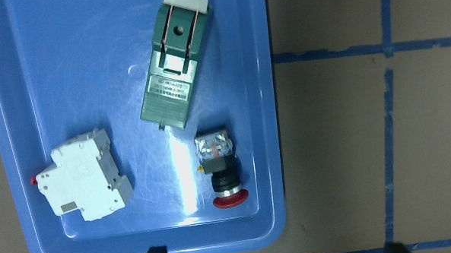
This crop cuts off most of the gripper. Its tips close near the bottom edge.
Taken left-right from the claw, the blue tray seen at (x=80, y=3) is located 0.163 m to the left.
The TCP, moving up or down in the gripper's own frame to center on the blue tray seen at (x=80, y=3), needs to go 0.152 m up.
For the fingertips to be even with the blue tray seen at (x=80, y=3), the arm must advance 0.176 m.
